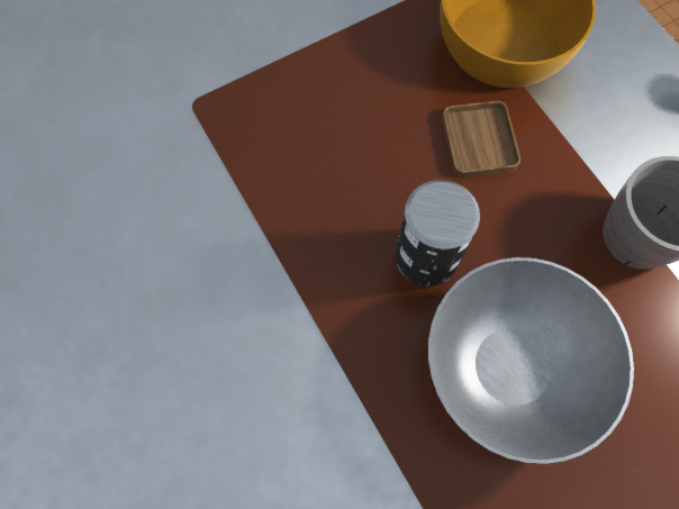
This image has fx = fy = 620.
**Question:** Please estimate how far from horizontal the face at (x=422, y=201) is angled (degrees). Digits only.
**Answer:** 0

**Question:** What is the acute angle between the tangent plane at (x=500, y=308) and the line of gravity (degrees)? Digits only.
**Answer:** 50

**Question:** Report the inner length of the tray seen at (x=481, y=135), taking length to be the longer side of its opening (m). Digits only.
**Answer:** 0.081

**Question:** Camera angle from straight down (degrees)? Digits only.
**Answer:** 19

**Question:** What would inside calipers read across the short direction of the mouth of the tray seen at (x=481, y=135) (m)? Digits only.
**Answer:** 0.070

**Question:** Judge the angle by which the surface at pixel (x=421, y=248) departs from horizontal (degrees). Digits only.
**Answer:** 89

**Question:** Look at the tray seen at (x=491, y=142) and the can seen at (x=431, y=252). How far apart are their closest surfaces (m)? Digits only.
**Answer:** 0.069

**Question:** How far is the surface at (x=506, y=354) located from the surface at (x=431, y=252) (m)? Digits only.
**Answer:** 0.150

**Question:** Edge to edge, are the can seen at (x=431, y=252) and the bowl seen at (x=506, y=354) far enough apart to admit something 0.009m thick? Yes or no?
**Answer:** yes

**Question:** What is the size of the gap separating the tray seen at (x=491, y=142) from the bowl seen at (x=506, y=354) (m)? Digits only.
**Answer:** 0.129

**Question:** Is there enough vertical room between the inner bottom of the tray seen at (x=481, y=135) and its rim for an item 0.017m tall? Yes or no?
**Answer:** no

